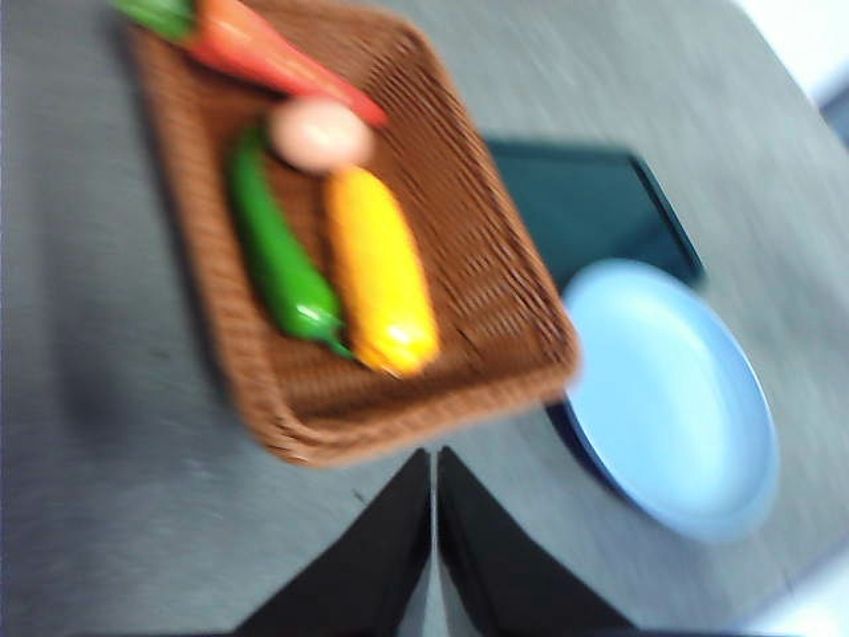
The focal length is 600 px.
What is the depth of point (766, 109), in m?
0.832
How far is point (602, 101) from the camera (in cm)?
63.2
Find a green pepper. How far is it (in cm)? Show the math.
Position in the image: (279, 252)
Edges: (232, 153), (319, 342)
Apparent size = √((319 − 232)² + (342 − 153)²) = 208 px
True size ≈ 11.8 cm
Distance = focal length × true size / apparent size = 600 × 11.8 / 208 = 34.0 cm
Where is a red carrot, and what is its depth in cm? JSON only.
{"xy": [271, 51], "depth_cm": 35.0}
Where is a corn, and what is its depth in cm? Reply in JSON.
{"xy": [381, 268], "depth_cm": 31.8}
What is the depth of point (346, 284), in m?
0.322
